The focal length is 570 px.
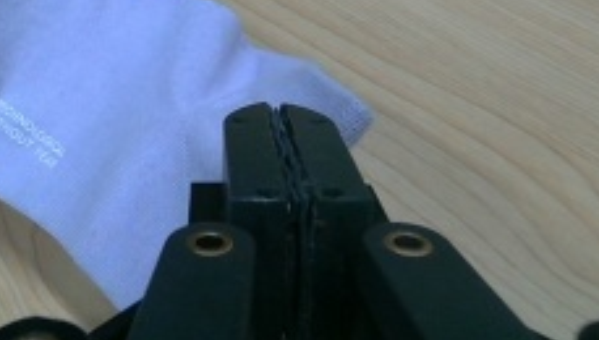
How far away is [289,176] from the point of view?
86mm

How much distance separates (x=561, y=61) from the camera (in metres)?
0.223

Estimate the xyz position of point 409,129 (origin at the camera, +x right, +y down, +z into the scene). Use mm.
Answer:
(38, -15, 208)

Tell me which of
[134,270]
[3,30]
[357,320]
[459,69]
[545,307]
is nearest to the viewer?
[357,320]

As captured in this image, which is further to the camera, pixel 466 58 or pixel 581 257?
pixel 466 58

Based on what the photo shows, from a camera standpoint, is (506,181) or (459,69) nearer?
(506,181)

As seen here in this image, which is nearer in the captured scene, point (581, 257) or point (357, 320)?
point (357, 320)

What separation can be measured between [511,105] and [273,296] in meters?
0.161

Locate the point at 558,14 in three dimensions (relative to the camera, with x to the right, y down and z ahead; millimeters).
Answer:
(102, -62, 235)

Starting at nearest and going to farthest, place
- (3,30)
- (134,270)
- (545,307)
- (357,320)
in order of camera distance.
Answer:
(357,320) < (134,270) < (3,30) < (545,307)

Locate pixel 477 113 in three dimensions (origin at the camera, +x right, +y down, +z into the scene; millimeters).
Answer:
(63, -21, 212)

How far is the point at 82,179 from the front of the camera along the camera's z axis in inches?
5.66

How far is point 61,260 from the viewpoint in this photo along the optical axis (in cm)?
18.1

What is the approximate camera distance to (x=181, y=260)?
0.066 m

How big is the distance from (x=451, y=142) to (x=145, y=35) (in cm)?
11.1

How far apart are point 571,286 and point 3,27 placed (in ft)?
0.606

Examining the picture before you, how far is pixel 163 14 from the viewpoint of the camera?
161 millimetres

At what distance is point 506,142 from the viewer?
20.6cm

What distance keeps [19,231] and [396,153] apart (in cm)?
13.2

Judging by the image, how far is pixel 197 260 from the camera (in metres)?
0.066

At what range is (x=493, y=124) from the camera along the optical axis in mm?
210

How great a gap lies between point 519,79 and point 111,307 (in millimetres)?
164
